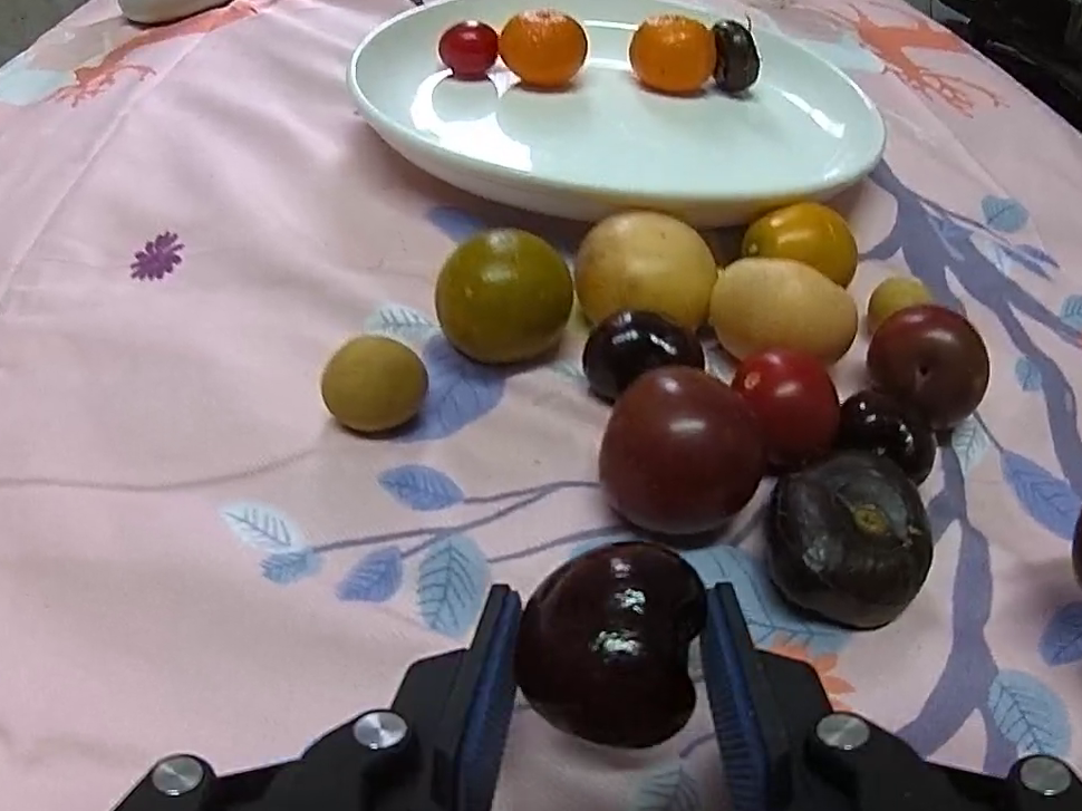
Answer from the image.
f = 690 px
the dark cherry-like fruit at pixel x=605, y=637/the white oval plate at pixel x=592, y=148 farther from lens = white oval plate
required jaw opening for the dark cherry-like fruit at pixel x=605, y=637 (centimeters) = 2.7
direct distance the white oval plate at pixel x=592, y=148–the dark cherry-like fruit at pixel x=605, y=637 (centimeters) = 24.0
